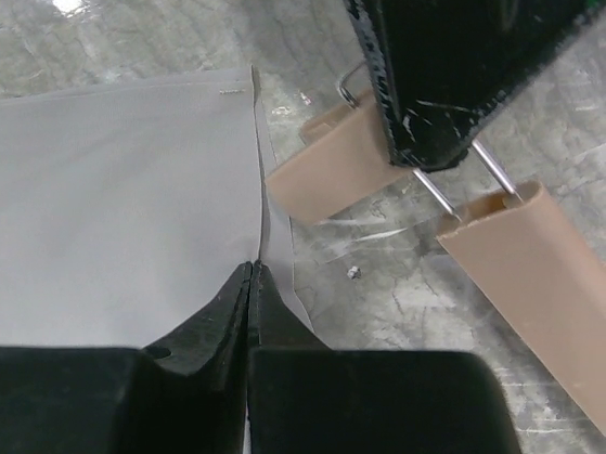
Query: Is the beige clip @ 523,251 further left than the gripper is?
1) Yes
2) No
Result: 2
